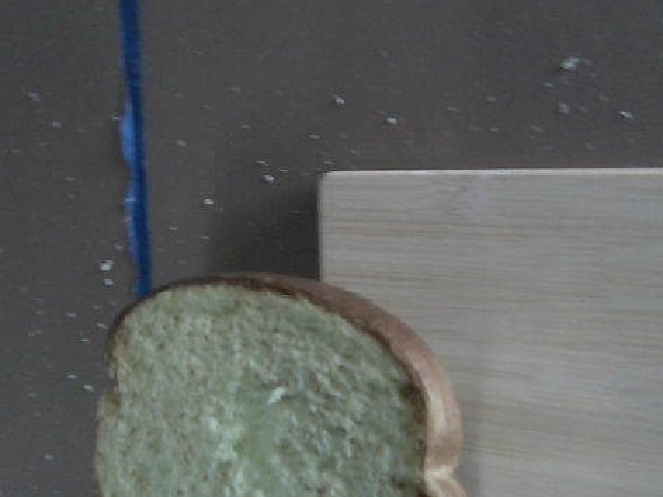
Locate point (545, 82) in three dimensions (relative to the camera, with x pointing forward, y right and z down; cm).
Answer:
(21.0, 7.0, -5.4)

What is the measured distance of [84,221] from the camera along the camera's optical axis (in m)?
0.29

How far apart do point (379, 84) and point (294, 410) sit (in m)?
0.13

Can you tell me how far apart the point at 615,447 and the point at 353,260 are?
101 mm

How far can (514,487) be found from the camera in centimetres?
20.5

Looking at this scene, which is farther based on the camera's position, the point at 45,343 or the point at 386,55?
the point at 45,343

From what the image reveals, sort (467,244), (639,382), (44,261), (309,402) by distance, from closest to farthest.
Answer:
(309,402) → (639,382) → (467,244) → (44,261)

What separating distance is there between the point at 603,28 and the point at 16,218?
263mm

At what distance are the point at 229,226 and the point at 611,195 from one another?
5.70 inches

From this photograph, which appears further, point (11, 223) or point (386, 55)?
point (11, 223)

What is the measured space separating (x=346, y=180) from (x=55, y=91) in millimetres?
152

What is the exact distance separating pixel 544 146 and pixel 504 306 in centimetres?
5.5

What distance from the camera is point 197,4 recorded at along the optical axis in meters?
0.26

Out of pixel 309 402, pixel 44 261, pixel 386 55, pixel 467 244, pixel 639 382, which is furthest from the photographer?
pixel 44 261

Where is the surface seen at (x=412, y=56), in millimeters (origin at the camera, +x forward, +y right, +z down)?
(227, 28, -67)

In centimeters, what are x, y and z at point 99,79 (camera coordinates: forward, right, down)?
(28.4, -9.9, -7.3)

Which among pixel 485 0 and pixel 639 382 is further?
pixel 485 0

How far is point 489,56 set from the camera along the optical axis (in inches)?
8.53

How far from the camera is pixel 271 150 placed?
0.25 metres

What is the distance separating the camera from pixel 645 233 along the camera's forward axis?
0.611ft

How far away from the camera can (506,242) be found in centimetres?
20.3

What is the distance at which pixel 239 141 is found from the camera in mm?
259

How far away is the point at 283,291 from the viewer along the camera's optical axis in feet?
0.51
